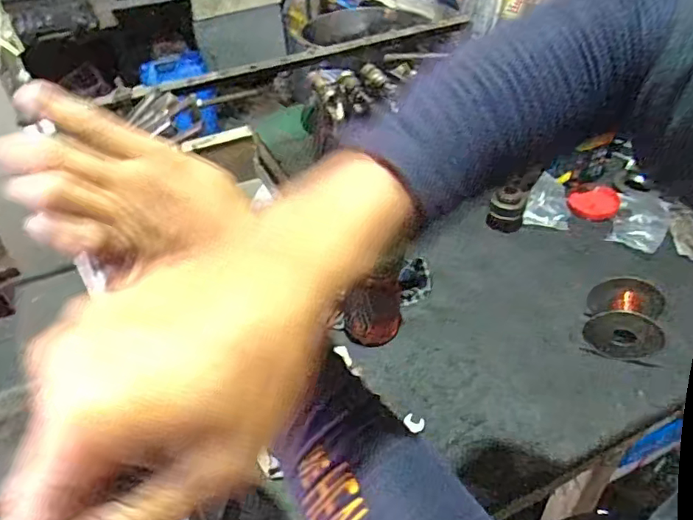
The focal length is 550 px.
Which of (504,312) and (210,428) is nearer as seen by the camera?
(210,428)

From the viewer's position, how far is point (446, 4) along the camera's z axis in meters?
1.143

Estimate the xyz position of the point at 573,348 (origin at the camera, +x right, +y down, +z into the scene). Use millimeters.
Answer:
(332, 130, 805)

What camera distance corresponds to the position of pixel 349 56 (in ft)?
2.722

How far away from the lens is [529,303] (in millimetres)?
868

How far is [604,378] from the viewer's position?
30.23 inches

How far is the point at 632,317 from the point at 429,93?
0.425m

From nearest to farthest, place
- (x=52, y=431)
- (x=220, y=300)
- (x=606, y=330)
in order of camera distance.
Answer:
(x=52, y=431) < (x=220, y=300) < (x=606, y=330)

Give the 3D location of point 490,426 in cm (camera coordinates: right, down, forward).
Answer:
(18.7, 21.7, 71.8)

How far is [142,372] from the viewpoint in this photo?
0.164 meters

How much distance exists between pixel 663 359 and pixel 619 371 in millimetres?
64

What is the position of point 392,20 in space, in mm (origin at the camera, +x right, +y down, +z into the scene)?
(99, -514, 1181)

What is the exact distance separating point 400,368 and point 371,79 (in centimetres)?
43.2

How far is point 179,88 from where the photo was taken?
749 mm

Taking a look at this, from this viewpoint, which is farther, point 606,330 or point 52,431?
point 606,330

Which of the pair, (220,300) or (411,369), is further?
(411,369)

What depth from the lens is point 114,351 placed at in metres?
0.166

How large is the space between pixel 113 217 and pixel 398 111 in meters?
0.598

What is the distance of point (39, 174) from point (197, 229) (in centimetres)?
8.7

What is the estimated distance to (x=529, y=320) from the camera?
84.7cm

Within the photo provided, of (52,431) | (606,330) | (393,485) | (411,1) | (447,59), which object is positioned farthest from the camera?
(411,1)

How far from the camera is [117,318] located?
0.174 m

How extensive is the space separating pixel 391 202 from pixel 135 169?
0.175m
